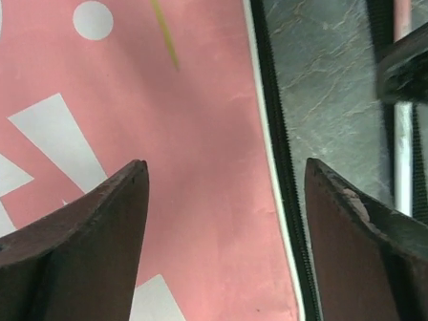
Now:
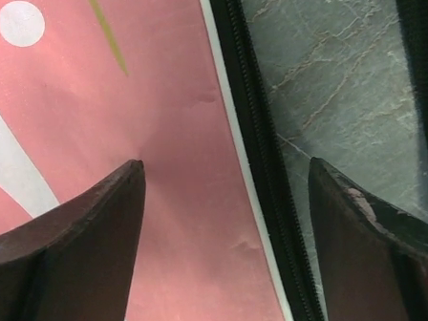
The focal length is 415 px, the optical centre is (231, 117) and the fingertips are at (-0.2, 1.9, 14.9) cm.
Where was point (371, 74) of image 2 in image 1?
[351, 82]
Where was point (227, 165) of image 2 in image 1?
[254, 145]
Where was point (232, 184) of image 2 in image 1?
[257, 161]
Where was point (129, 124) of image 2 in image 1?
[175, 111]
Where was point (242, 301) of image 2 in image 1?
[256, 257]
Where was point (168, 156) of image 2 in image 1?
[207, 137]
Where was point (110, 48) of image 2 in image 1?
[165, 49]
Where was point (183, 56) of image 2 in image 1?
[227, 59]
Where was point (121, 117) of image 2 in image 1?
[170, 104]
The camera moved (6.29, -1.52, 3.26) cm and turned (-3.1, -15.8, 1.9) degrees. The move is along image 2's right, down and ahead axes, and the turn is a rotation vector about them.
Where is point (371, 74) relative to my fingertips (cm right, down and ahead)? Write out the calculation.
In image 1: (351, 82)
Lens distortion: small
Without the rotation = (351, 82) rotated by (3.1, 15.8, -1.9) degrees = (489, 46)
Disparity in x = 489 − 371 = 118 px
Pixels from centre = 489 − 231 = 258 px
Depth = (focal length × move right − pixels from centre × move ahead) ÷ disparity = (415 × 6.29 − 258 × 3.26) ÷ 118 = (2610.35 − 841.08) ÷ 118 = 1769.27 ÷ 118 = 15.0 cm
Right of the camera = (x − centre x) × depth ÷ focal length = (371 − 231) × 15.0 ÷ 415 = 5.1 cm
Down from the camera = (y − centre y) × depth ÷ focal length = (74 − 117) × 15.0 ÷ 415 = -1.6 cm
From the fingertips = (right, down, depth) − fingertips = (5.1, -1.6, 15.0) − (-0.2, 1.9, 14.9) = (5.3, -3.5, 0.1) cm
Between the fingers? no
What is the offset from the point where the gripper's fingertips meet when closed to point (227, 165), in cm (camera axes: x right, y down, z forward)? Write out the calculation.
In image 1: (254, 145)
Lens distortion: small
Without the rotation = (254, 145) rotated by (3.1, 15.8, -1.9) degrees = (374, 121)
Disparity in x = 374 − 227 = 147 px
Pixels from centre = 374 − 231 = 143 px
Depth = (focal length × move right − pixels from centre × move ahead) ÷ disparity = (415 × 6.29 − 143 × 3.26) ÷ 147 = (2610.35 − 466.18) ÷ 147 = 2144.17 ÷ 147 = 14.6 cm
Right of the camera = (x − centre x) × depth ÷ focal length = (227 − 231) × 14.6 ÷ 415 = -0.1 cm
Down from the camera = (y − centre y) × depth ÷ focal length = (165 − 117) × 14.6 ÷ 415 = 1.7 cm
From the fingertips = (right, down, depth) − fingertips = (-0.1, 1.7, 14.6) − (-0.2, 1.9, 14.9) = (0.1, -0.2, -0.3) cm
Between the fingers? yes
